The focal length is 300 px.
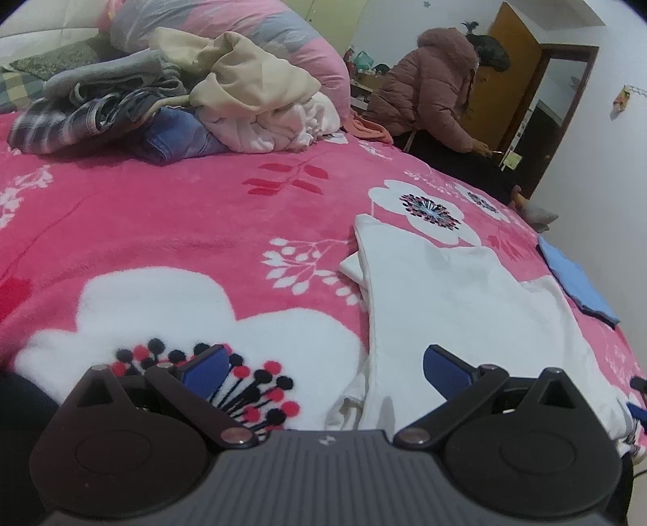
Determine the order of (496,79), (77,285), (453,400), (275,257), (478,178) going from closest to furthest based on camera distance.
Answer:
(453,400), (77,285), (275,257), (478,178), (496,79)

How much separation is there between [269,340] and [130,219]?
17.0cm

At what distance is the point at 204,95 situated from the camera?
0.361 m

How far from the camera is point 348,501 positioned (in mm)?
42

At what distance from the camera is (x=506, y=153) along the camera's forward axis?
244.5cm

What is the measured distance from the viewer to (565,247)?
144.1cm

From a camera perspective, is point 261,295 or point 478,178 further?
point 478,178

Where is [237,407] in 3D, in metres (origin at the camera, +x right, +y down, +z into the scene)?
(-0.048, 0.071, 0.150)

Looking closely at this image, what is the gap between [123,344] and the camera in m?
0.147

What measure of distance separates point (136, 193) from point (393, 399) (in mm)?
304

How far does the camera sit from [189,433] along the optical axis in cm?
5.7

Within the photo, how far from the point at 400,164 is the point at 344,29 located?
165.9cm

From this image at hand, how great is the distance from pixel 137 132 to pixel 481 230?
26.38 inches

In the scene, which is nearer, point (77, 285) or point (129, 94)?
point (77, 285)

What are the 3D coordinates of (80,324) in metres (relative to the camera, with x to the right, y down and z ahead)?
(-0.150, 0.029, 0.139)

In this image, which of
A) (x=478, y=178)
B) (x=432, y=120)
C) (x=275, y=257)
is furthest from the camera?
(x=478, y=178)

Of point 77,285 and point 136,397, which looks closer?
point 136,397

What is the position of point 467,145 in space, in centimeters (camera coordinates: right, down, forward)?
(53.6, -49.8, 97.0)

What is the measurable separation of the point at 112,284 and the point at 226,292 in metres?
0.084

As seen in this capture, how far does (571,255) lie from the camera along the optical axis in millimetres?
1386

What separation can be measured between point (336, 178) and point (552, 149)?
7.175 feet

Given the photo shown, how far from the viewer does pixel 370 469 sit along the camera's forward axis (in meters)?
0.050

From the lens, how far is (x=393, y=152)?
2.873 feet
